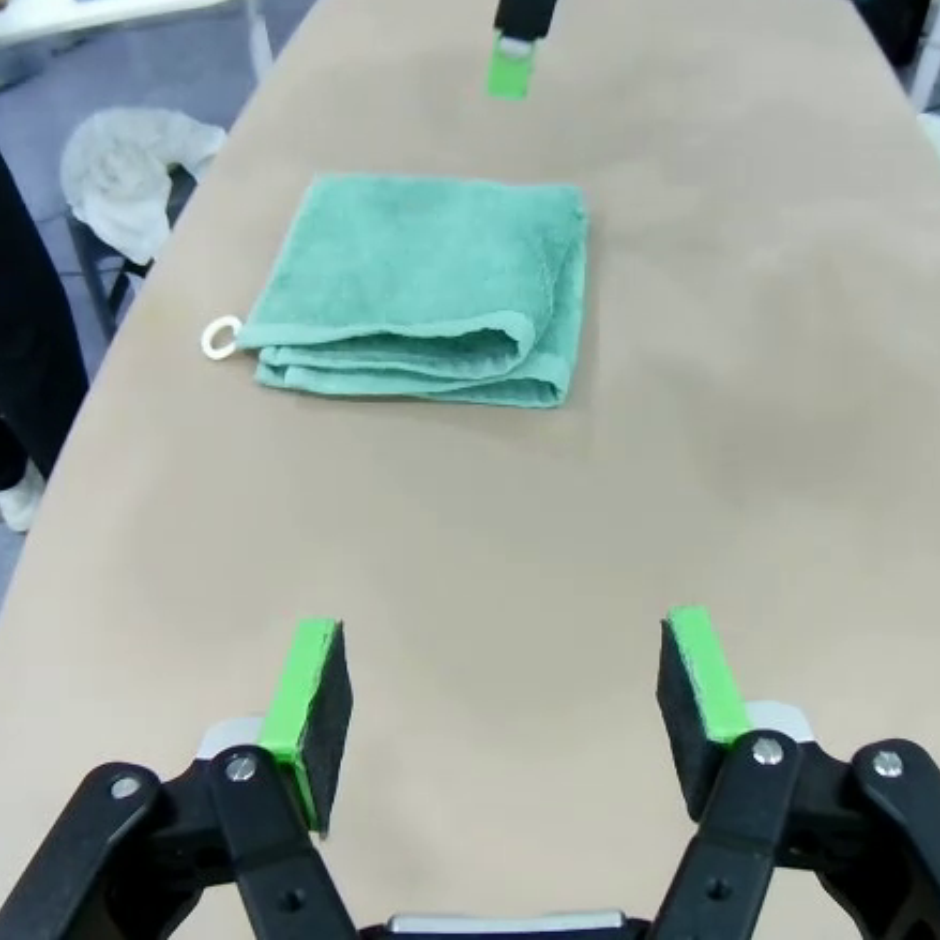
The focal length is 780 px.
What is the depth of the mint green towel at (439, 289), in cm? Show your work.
Physical size ~ 19.1 cm
Edge pixels: (271, 280), (584, 298)
Size in pixels = sqrt((584 - 271)**2 + (298 - 280)**2) = 314 px
Depth = focal length * physical size / size in pixels = 780 * 19.1 / 314 = 47.4 cm
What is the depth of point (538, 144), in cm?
55.5
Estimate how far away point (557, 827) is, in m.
0.30
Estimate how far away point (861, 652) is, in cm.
33.7
